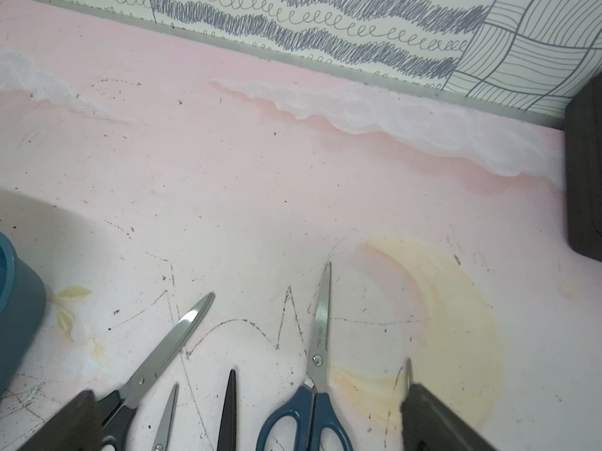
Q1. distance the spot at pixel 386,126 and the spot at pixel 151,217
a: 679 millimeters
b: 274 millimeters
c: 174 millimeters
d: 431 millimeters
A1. b

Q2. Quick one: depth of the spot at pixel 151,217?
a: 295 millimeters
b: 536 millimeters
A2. a

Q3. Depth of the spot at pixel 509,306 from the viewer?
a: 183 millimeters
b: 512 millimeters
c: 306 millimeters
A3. c

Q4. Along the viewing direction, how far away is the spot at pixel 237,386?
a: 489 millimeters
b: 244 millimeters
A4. b

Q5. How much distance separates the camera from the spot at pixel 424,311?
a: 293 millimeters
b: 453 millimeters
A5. a

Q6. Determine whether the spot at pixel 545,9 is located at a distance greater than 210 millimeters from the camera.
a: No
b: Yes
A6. b

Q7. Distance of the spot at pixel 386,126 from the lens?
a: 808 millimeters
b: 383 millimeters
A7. b

